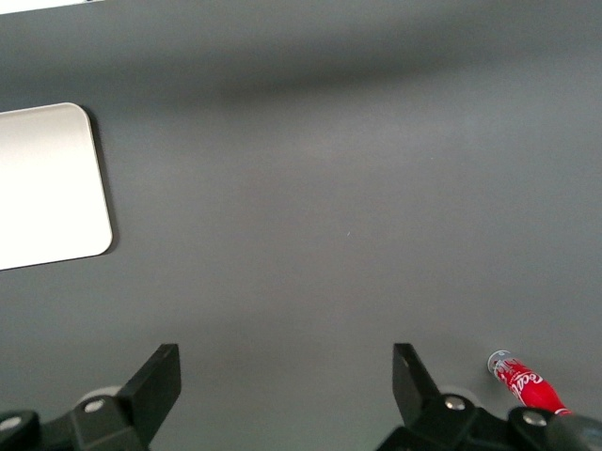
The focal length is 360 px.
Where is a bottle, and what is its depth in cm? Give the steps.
Location: (526, 381)
Opposite edges: (516, 398), (539, 375)
Apparent size = √((539 − 516)² + (398 − 375)²) = 33 px
Real size ≈ 5.3 cm
Depth = focal length × real size ÷ apparent size = 360 × 5.3 ÷ 33 = 57.8 cm
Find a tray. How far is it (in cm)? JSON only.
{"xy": [50, 186], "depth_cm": 62.8}
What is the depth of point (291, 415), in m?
0.671
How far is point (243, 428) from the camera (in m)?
0.672
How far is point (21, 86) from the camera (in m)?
0.616
